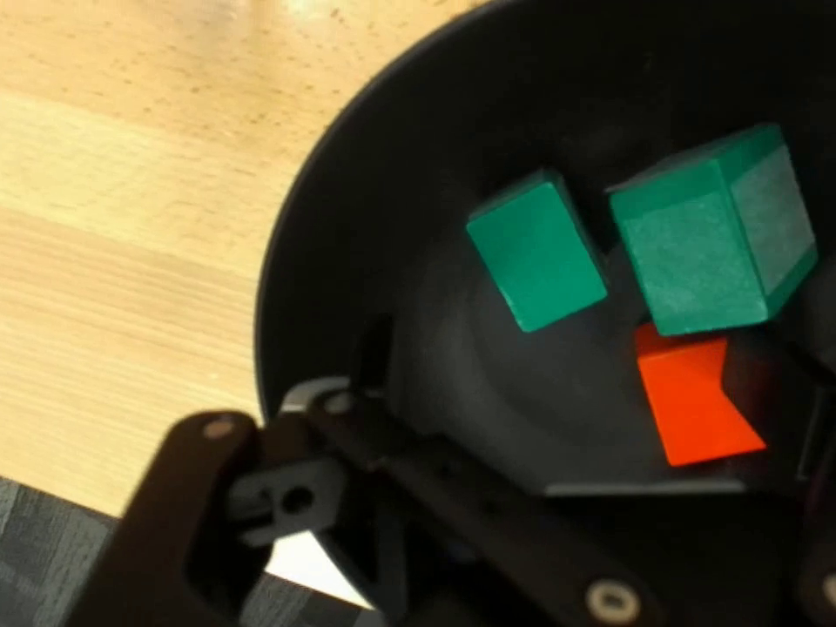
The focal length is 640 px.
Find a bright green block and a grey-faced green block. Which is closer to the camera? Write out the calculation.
Bright green block: pixel (535, 252), depth ~ 17.4 cm
Grey-faced green block: pixel (714, 231), depth ~ 14.4 cm
Depths: 14.4 < 17.4
Closer to the camera: grey-faced green block
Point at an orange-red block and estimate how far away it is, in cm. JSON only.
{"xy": [689, 401], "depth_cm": 17.4}
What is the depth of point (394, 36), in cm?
19.8
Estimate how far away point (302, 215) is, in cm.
14.7
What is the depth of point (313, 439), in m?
0.11
